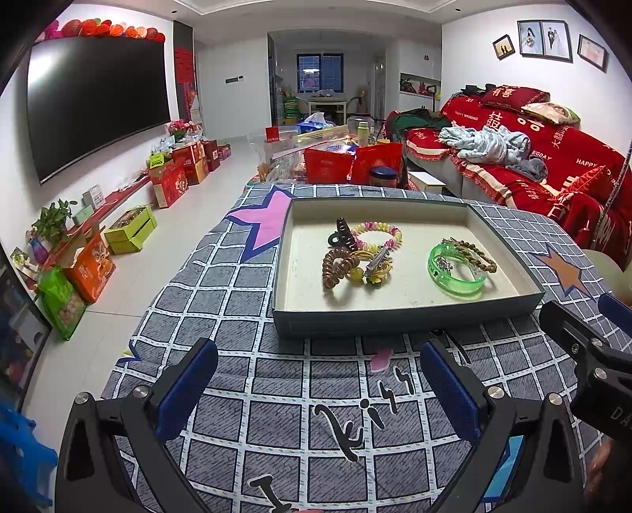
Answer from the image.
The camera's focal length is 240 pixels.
What's the distance from my viewpoint to the point at (182, 165)?
~6 feet
I'd like to know how much farther the point at (431, 92) is than the point at (224, 183) from where the camera is.
~4 feet
Which is farther out, the point at (342, 181) or the point at (271, 110)?
the point at (271, 110)
Is the point at (353, 215) more distant from the camera than 2.5 feet? Answer yes or no.
no
Give me the direct distance from the point at (439, 424) to the point at (224, 183).
~8 feet
